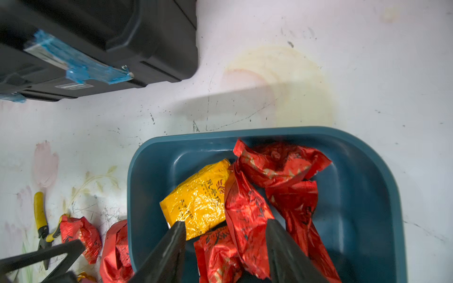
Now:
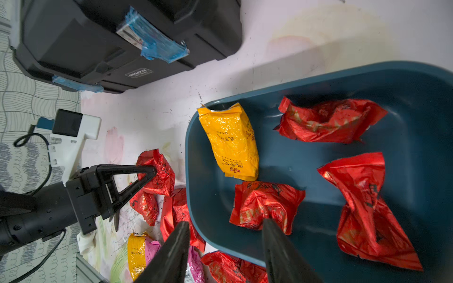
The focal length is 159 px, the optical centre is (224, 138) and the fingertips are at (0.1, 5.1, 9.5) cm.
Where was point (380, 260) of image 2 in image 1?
out of view
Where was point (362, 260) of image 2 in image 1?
out of view
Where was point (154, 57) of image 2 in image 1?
[87, 79]
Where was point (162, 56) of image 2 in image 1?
[98, 78]
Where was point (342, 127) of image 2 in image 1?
[296, 176]
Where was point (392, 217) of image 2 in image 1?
[323, 248]
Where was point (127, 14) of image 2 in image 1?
[38, 33]
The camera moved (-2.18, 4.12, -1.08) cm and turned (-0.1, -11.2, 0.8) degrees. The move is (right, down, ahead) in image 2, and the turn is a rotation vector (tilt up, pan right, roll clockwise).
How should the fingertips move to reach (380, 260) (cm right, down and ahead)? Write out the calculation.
Match in image 1: out of view, so can't triangulate
Depth ≈ 13.3 cm
Right of the camera ≈ 13.2 cm
Down from the camera ≈ 9.6 cm
Offset = (right, down, depth) − fingertips = (13.2, 9.6, 13.3) − (0.1, 5.1, 9.5) = (13.1, 4.5, 3.8) cm
Between the fingers? no
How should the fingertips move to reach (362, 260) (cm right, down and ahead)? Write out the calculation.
Match in image 1: out of view, so can't triangulate
Depth ≈ 14.5 cm
Right of the camera ≈ 12.6 cm
Down from the camera ≈ 10.5 cm
Offset = (right, down, depth) − fingertips = (12.6, 10.5, 14.5) − (0.1, 5.1, 9.5) = (12.5, 5.4, 5.0) cm
Between the fingers? no
